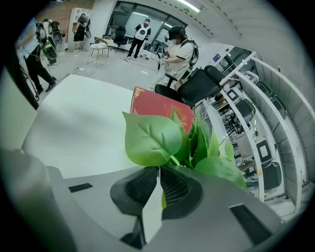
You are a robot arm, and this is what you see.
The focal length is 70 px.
how far away is the leaves at pixel (154, 138) from the camera in this shot
around 9.3 centimetres
Could you check which is nearer to the camera, pixel (128, 163) or pixel (167, 94)?
pixel (128, 163)
What is the true 3D distance from the leaves at pixel (154, 138) to pixel (167, 94)?
around 107.8 centimetres
Checking: how far is pixel (174, 88) from pixel (128, 163)?
around 277.9 centimetres
Which is the more faraway one, pixel (188, 82) or pixel (132, 158)?
pixel (188, 82)
what's the real distance pixel (188, 82) to pixel (143, 106)
around 115.3 centimetres
How far is pixel (174, 88) beyond pixel (143, 106) as seen from the camera?
around 223.2 centimetres
